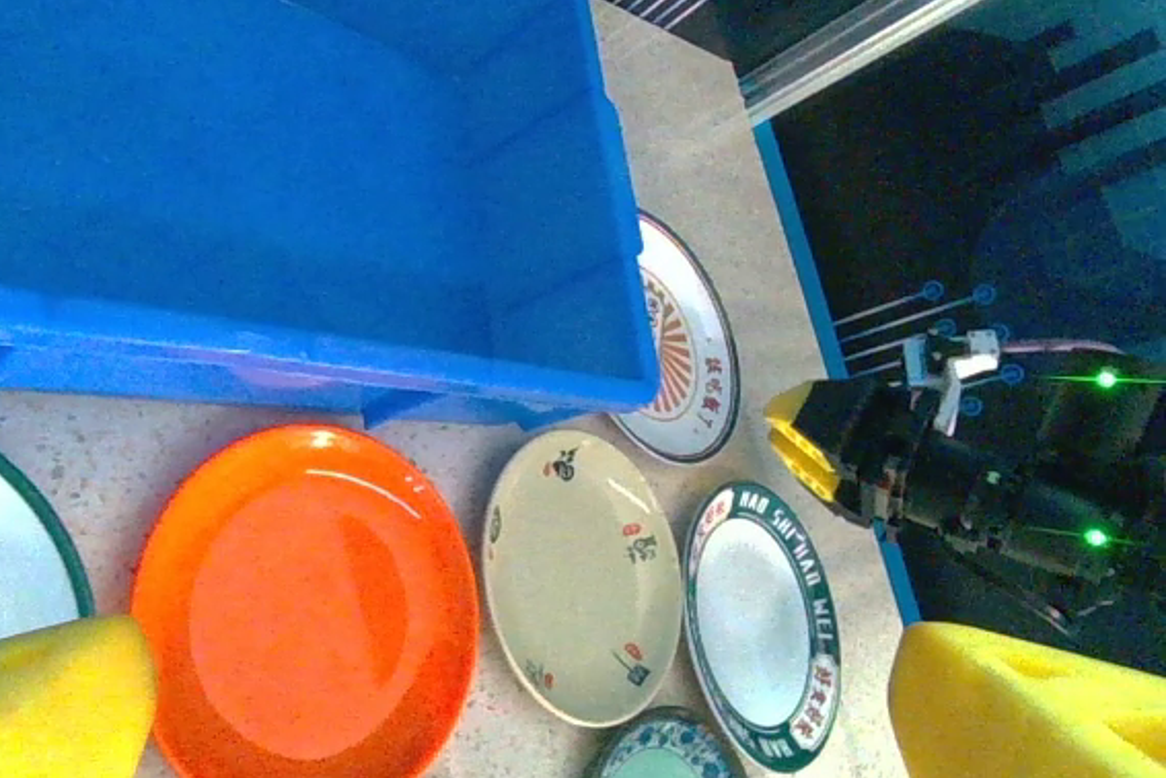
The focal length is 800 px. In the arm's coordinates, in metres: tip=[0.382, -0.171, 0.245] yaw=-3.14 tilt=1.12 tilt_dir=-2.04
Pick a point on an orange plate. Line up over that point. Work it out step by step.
Orange plate: pixel (307, 620)
Where the gripper would land: (8, 715)
Offset right in the image ≈ 0.098 m
Offset up in the image ≈ 0.040 m
Image right, in the arm's axes = (cos(yaw), sin(yaw)) = (cos(-3.14), sin(-3.14)) = (-1.000, -0.002)
Image up, in the arm's axes = (-sin(yaw), cos(yaw)) = (0.002, -1.000)
Move = offset right × image right + offset up × image up = 0.098 × (-1.000, -0.002) + 0.040 × (0.002, -1.000) = (-0.098, -0.040) m
Goal = tip + move = (0.382, -0.171) + (-0.098, -0.040) = (0.284, -0.211) m
Length of the move = √((-0.098)² + (-0.040)²) = 0.106 m
Lined up before the move (within 0.02 m)? 0.106 ≥ 0.02, so no
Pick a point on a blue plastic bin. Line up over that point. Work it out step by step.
Blue plastic bin: pixel (264, 340)
Where the gripper would land: (8, 715)
Offset right in the image ≈ 0.019 m
Offset up in the image ≈ 0.100 m
Image right, in the arm's axes = (cos(yaw), sin(yaw)) = (cos(-3.14), sin(-3.14)) = (-1.000, -0.002)
Image up, in the arm's axes = (-sin(yaw), cos(yaw)) = (0.002, -1.000)
Move = offset right × image right + offset up × image up = 0.019 × (-1.000, -0.002) + 0.100 × (0.002, -1.000) = (-0.019, -0.100) m
Goal = tip + move = (0.382, -0.171) + (-0.019, -0.100) = (0.363, -0.271) m
Length of the move = √((-0.019)² + (-0.100)²) = 0.102 m
Lined up before the move (within 0.02 m)? 0.102 ≥ 0.02, so no
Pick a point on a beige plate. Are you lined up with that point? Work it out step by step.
Beige plate: pixel (580, 579)
Where the gripper would land: (8, 715)
Offset right in the image ≈ 0.261 m
Offset up in the image ≈ 0.081 m
Image right, in the arm's axes = (cos(yaw), sin(yaw)) = (cos(-3.14), sin(-3.14)) = (-1.000, -0.002)
Image up, in the arm's axes = (-sin(yaw), cos(yaw)) = (0.002, -1.000)
Move = offset right × image right + offset up × image up = 0.261 × (-1.000, -0.002) + 0.081 × (0.002, -1.000) = (-0.261, -0.082) m
Goal = tip + move = (0.382, -0.171) + (-0.261, -0.082) = (0.121, -0.253) m
Length of the move = √((-0.261)² + (-0.082)²) = 0.274 m
Lined up (within 0.02 m)? 0.274 ≥ 0.02, so no
